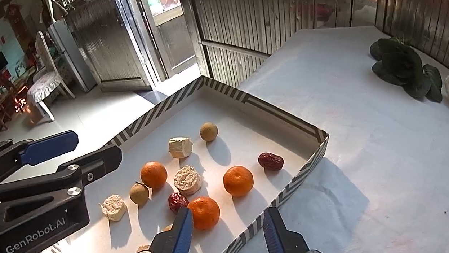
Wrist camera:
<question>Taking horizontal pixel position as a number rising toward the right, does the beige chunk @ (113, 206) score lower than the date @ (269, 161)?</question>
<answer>yes</answer>
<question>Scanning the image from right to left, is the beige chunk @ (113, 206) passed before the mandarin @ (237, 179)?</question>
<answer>no</answer>
